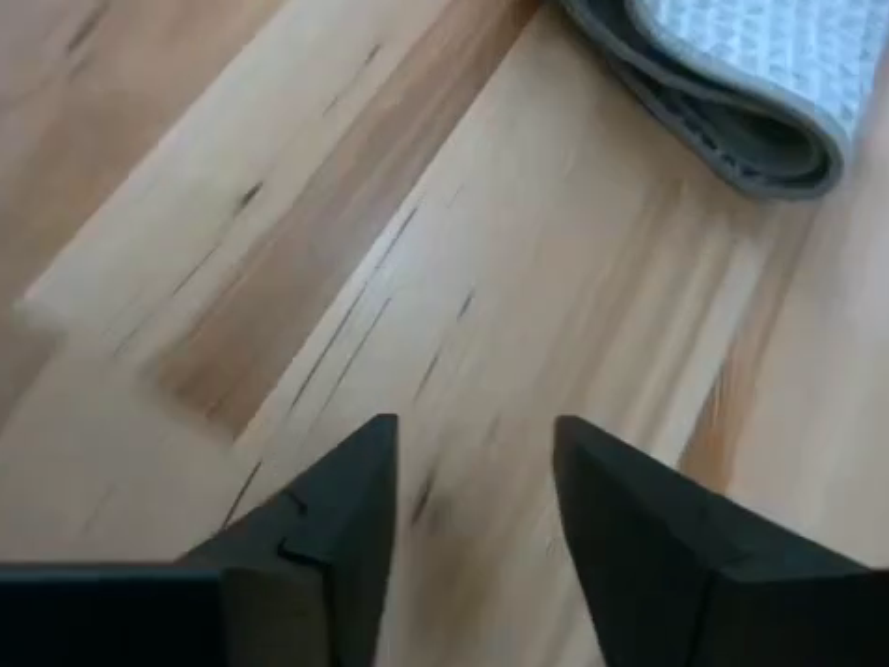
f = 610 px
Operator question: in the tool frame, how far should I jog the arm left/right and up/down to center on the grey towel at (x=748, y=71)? right: 7.3cm / up: 6.8cm
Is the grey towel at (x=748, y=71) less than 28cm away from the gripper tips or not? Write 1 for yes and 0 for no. 1
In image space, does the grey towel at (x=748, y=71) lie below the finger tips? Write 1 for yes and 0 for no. 0
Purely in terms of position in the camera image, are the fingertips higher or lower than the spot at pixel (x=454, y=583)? higher
